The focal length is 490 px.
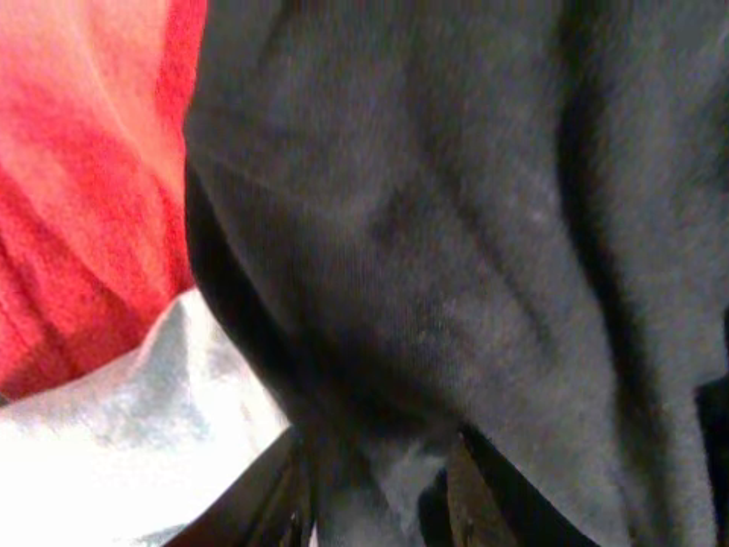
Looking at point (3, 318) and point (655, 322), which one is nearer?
point (655, 322)

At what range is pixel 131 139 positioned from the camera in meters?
0.11

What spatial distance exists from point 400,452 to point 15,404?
85 mm

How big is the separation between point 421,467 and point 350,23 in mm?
86

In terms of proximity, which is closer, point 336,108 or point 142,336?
point 336,108

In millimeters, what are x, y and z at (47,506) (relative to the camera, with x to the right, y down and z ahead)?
(-72, 53, 114)

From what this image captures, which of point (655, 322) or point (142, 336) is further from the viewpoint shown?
point (142, 336)

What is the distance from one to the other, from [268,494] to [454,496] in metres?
0.04

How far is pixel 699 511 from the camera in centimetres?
9.6

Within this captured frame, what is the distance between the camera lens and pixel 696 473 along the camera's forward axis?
0.09 metres

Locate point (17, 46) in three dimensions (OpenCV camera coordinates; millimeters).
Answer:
(-68, -45, 98)

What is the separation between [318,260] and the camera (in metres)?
0.10

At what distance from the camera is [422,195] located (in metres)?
0.09

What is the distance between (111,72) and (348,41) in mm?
51

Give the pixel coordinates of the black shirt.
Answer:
(508, 228)

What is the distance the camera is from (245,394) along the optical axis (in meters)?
0.11

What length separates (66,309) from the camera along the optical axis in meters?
0.11

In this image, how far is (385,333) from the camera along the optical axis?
0.10 m
